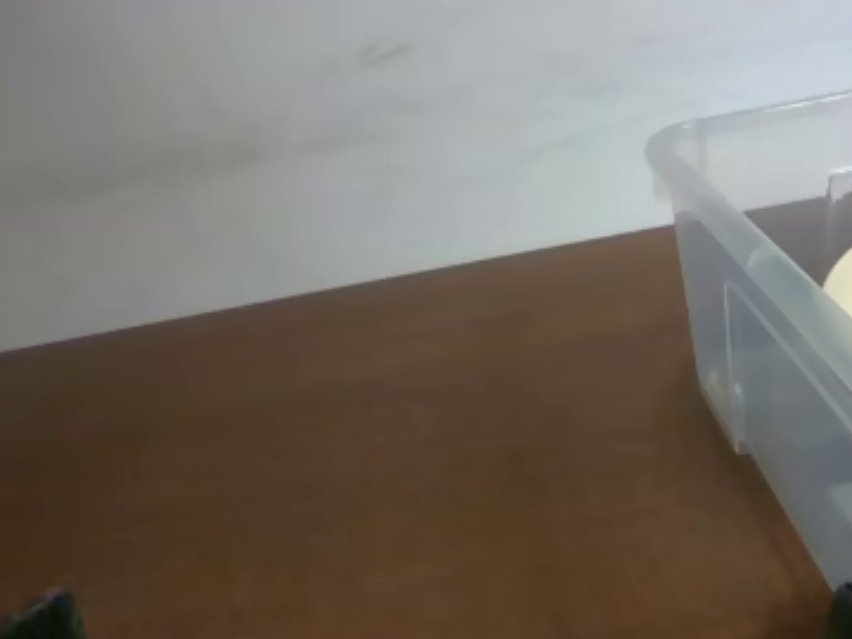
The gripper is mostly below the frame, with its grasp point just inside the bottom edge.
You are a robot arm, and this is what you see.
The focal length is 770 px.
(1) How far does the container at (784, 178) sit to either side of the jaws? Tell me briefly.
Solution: It's 16.0 cm to the right.
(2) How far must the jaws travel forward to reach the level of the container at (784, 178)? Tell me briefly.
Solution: 31.2 cm from the fingertips.
